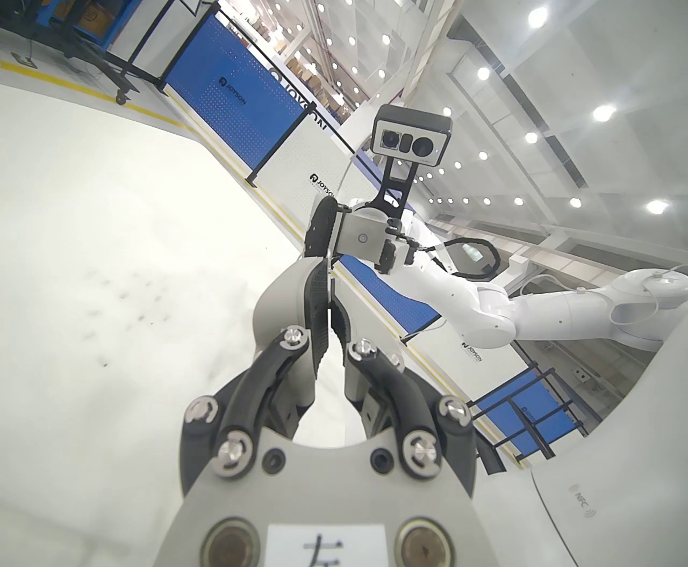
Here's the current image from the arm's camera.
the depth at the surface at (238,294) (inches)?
approx. 14.1 inches
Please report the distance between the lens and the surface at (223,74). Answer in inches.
approx. 108.0 inches
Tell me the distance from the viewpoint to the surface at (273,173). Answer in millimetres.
approx. 3074 millimetres
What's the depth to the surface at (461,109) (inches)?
approx. 204.2 inches
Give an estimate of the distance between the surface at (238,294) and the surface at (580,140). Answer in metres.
approx. 5.776 metres
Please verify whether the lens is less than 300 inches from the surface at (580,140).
yes
